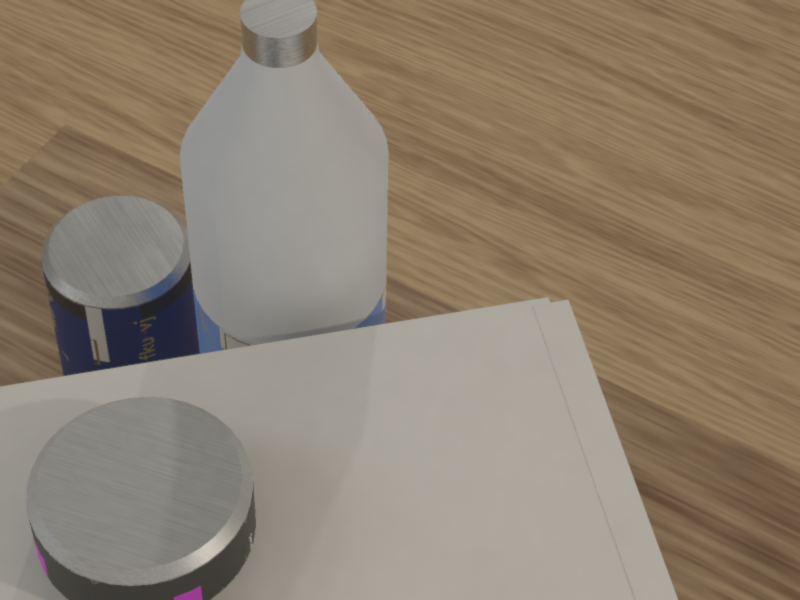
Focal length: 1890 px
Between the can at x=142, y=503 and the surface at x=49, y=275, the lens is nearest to the can at x=142, y=503.
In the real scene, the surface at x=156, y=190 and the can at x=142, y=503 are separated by 425 millimetres, point to point.
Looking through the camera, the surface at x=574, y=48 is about 2079 millimetres away.
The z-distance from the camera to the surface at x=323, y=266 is 794 millimetres.
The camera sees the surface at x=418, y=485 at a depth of 752 millimetres.
